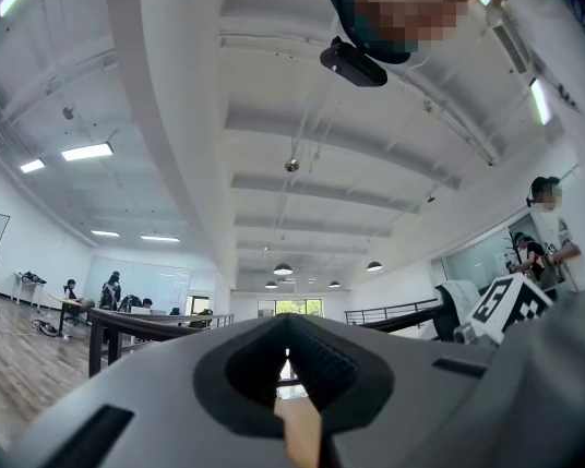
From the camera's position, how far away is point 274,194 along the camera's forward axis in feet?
12.337

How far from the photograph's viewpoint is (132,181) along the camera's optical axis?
275.3cm

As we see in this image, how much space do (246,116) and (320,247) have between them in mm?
4642

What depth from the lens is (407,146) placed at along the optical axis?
2540 mm

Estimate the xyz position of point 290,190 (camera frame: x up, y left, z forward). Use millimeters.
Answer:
(964, 32, 3555)

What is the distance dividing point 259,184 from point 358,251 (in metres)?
4.573

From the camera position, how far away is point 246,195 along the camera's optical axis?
3737 mm

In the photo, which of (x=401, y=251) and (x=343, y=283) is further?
(x=343, y=283)

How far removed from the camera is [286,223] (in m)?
4.727

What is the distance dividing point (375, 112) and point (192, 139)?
2530 millimetres

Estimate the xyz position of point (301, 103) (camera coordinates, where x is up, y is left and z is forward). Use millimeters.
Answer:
(1843, -151, 1953)

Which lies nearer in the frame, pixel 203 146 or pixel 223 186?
pixel 203 146

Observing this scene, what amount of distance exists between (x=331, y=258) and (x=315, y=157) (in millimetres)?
4739

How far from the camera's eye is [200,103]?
117.8 centimetres

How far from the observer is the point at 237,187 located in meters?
3.270

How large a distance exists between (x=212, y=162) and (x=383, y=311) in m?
6.949

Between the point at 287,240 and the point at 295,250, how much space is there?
0.430 metres

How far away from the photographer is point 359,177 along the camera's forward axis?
3294 millimetres

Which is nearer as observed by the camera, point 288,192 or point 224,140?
point 224,140

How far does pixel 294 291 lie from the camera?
6.261m

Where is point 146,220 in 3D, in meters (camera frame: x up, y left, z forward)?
(0.389, 4.410, 3.956)

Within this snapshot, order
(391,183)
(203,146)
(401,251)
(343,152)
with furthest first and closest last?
(401,251) > (391,183) > (343,152) > (203,146)

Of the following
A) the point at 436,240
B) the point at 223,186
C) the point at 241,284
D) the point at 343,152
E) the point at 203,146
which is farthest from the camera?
the point at 241,284
